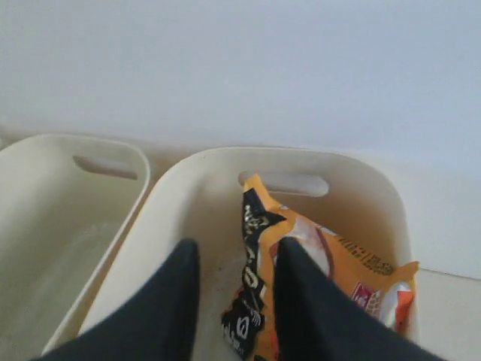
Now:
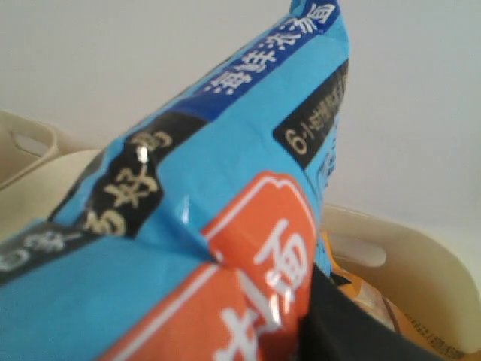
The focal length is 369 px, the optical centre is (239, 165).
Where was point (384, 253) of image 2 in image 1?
[325, 182]
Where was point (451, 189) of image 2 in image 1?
[365, 108]
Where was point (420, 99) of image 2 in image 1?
[305, 21]
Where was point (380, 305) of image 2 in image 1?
[313, 236]
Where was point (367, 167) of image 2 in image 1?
[283, 102]
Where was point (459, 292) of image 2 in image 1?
[386, 210]
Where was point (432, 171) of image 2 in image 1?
[342, 93]
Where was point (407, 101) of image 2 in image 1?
[294, 25]
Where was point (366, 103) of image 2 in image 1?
[257, 36]
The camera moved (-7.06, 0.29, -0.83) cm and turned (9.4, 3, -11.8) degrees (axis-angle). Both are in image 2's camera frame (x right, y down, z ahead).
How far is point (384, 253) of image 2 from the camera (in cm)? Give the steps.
Match in image 1: (325, 182)
Lens distortion: small
With the camera's turn undone = (325, 182) rotated by (-9.4, -3, 11.8) degrees = (295, 258)
Disparity in x = 295 − 384 = -89 px
Pixels from centre = 295 − 239 = 56 px
Depth = (focal length × move right − pixels from centre × move ahead) ÷ disparity = (369 × (-7.06) − 56 × (-0.83)) ÷ (-89) = (-2605.14 − (-46.48)) ÷ (-89) = -2558.66 ÷ (-89) = 28.7 cm
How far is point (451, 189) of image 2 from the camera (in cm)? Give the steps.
Match in image 1: (365, 108)
Lens distortion: small
With the camera's turn undone = (365, 108) rotated by (-9.4, -3, 11.8) degrees = (346, 193)
Disparity in x = 346 − 451 = -105 px
Pixels from centre = 346 − 239 = 107 px
Depth = (focal length × move right − pixels from centre × move ahead) ÷ disparity = (369 × (-7.06) − 107 × (-0.83)) ÷ (-105) = (-2605.14 − (-88.81)) ÷ (-105) = -2516.33 ÷ (-105) = 24.0 cm
